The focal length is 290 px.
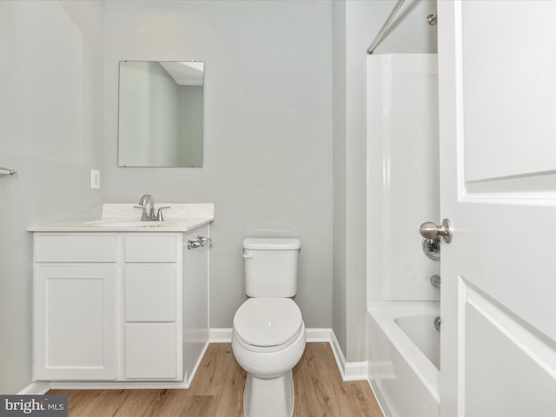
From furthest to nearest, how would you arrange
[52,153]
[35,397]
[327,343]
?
[327,343], [52,153], [35,397]

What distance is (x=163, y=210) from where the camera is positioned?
1.99 meters

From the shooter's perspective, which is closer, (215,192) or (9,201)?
(9,201)

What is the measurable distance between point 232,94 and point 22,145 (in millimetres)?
1220

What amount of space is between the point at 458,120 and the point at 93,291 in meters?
1.61

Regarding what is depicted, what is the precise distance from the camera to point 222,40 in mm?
2012

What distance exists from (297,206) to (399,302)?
877 mm

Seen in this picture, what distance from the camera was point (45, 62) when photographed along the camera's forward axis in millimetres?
1487

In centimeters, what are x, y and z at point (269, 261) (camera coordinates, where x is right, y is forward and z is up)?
(-5, 179, -33)

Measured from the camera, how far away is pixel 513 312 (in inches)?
19.4

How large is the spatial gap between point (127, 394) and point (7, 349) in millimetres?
568

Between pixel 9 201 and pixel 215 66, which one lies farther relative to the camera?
pixel 215 66

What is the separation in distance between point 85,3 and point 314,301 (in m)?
2.44

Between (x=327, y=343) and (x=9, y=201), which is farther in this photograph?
(x=327, y=343)

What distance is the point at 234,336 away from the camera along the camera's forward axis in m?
1.30

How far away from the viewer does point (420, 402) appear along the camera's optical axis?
101cm

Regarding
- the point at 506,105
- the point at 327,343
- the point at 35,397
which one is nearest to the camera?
the point at 506,105

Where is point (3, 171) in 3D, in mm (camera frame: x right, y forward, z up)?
(-1152, 1203, 155)

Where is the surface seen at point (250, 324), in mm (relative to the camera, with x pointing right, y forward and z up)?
(-129, 1350, -547)

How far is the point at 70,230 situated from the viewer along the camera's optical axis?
1364 mm

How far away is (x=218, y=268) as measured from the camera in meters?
2.03

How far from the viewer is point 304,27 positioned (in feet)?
6.62

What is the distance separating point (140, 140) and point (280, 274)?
134cm
